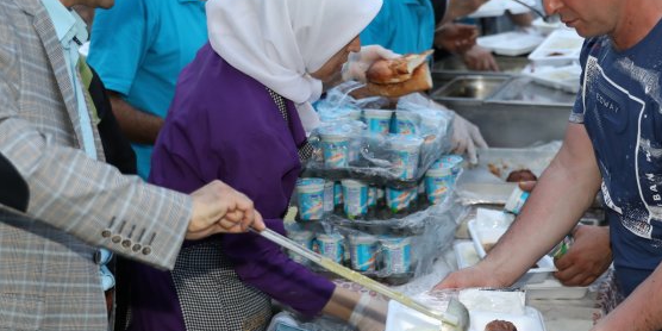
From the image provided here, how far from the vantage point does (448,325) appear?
6.88ft

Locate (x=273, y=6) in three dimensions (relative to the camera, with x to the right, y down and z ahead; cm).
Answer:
(-14, -39, 252)

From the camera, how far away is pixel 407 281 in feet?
9.70

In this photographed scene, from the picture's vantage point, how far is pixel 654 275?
2097mm

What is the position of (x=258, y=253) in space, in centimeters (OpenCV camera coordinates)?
(-17, 21, 246)

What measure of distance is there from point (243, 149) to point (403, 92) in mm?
1224

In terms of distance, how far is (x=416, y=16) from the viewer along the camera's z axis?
14.9 feet

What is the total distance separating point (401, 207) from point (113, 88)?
1113 mm

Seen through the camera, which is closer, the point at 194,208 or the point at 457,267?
the point at 194,208

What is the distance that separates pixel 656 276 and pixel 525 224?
54 centimetres

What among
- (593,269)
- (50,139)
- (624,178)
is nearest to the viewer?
(50,139)

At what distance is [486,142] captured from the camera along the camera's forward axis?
14.9ft

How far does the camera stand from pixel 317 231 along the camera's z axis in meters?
2.98

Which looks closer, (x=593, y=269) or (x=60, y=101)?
(x=60, y=101)

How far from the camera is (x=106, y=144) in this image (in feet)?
9.09

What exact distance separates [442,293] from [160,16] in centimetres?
168

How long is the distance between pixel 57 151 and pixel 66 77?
26cm

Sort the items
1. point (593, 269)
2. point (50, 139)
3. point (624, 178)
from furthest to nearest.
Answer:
point (593, 269)
point (624, 178)
point (50, 139)

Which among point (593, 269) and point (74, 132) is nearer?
point (74, 132)

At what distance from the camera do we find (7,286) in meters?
1.91

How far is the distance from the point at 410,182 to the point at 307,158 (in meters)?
0.35

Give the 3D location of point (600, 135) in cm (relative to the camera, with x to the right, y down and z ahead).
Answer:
(59, -7, 226)

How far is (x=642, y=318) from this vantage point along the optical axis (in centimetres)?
209
